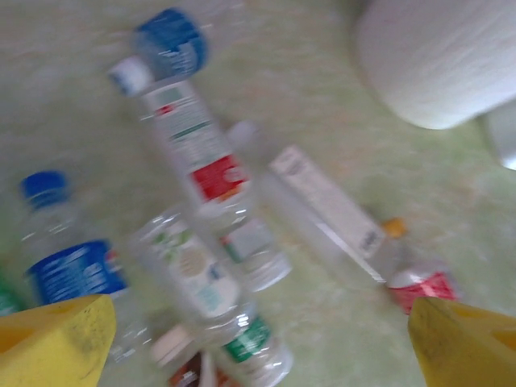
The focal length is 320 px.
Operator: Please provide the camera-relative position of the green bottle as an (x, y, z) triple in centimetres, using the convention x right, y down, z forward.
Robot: (-16.6, 7.5, 21.2)
